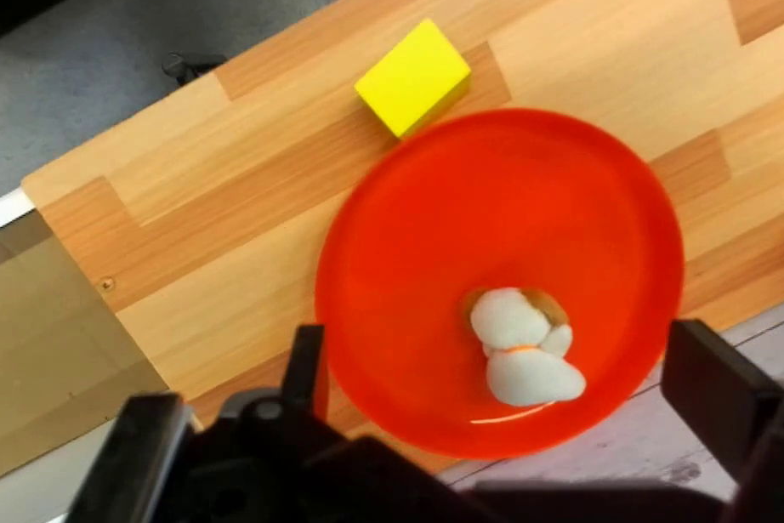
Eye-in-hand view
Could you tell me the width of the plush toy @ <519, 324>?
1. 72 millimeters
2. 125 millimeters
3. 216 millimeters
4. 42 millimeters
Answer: 4.
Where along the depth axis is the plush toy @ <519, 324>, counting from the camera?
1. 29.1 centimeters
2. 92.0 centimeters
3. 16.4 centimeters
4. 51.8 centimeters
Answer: 1.
